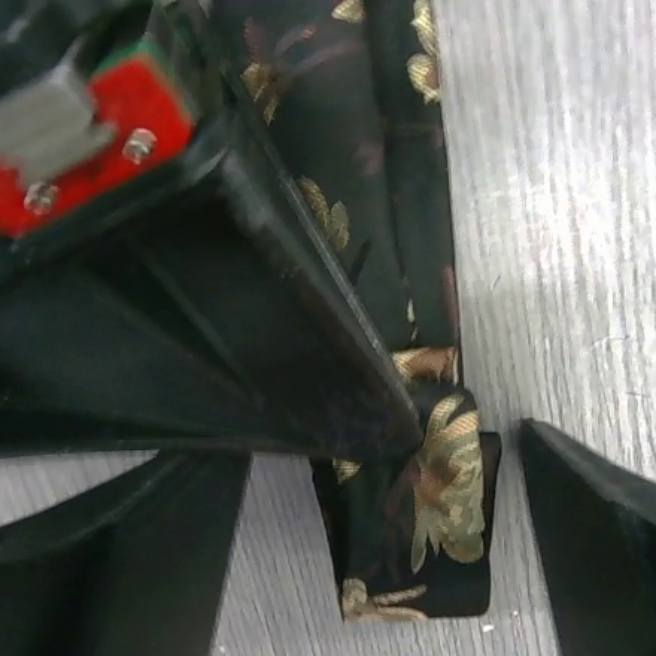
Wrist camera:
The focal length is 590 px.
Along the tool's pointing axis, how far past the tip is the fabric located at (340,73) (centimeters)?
4.2cm.
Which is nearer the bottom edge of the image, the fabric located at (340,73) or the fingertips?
The fingertips.
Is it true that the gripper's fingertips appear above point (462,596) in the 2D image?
Yes.
